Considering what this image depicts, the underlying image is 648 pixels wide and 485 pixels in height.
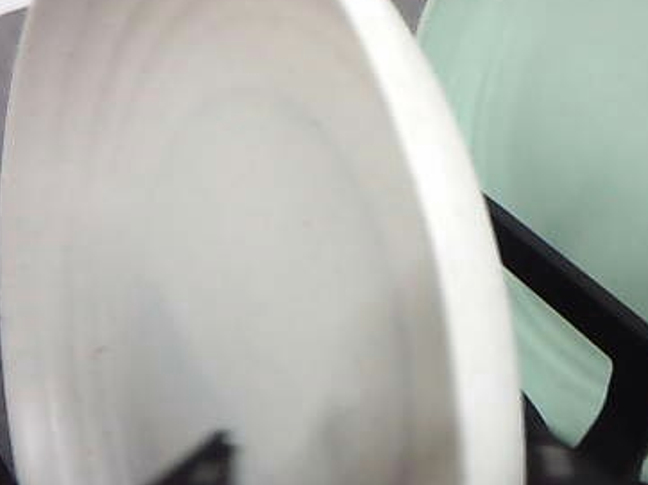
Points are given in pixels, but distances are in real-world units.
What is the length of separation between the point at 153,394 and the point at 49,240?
0.063m

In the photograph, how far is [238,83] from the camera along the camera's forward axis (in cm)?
16.8

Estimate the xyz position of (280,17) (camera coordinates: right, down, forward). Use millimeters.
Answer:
(-8, -41, 150)

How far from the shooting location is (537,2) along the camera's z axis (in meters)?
0.266

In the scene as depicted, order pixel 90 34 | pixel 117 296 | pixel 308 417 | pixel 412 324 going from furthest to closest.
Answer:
pixel 117 296 → pixel 90 34 → pixel 308 417 → pixel 412 324

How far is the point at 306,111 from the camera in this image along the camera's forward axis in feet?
0.499

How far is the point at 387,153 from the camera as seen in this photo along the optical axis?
0.434 feet

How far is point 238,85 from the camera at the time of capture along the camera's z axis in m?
0.168

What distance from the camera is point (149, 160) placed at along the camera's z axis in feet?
0.676

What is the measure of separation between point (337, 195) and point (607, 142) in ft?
0.456

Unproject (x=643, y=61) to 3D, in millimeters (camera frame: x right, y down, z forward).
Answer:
(97, -55, 243)

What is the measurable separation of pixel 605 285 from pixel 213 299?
0.132 metres

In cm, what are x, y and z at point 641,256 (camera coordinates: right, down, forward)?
(9.8, 0.4, 24.4)

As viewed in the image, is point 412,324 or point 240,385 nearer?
point 412,324

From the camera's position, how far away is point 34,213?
0.247 m

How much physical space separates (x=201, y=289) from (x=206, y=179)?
25mm

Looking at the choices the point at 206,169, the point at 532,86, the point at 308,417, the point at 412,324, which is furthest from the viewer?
the point at 532,86

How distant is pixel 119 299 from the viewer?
229 millimetres

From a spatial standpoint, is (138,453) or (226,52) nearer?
(226,52)

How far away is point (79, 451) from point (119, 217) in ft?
0.223

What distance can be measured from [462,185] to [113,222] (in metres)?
0.151

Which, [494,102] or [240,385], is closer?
[240,385]

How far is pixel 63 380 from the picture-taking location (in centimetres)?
24.4
